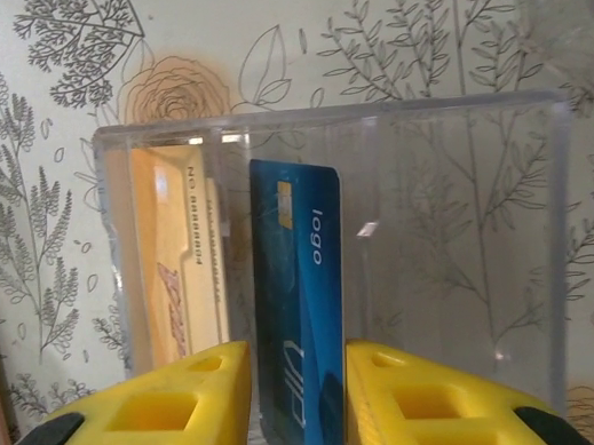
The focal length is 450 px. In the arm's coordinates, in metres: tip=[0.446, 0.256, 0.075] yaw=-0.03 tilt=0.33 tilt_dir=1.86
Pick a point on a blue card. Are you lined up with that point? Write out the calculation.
Blue card: pixel (294, 283)
Going straight down, the gripper lands at: (297, 354)
Offset right in the picture: about -0.001 m
Offset up in the picture: about 0.014 m
Picture right, in the arm's axes = (cos(yaw), sin(yaw)) = (cos(-0.03), sin(-0.03)) = (1.000, -0.030)
Picture up, in the arm's axes = (-sin(yaw), cos(yaw)) = (0.030, 1.000)
Move = offset right * picture right + offset up * picture up = -0.001 * (1.000, -0.030) + 0.014 * (0.030, 1.000) = (-0.001, 0.014) m
Target = tip + move = (0.446, 0.256) + (-0.001, 0.014) = (0.445, 0.270) m
Distance to move = sqrt((-0.001)^2 + 0.014^2) = 0.014 m
Lined up (within 0.02 m)? 0.014 < 0.02, so yes
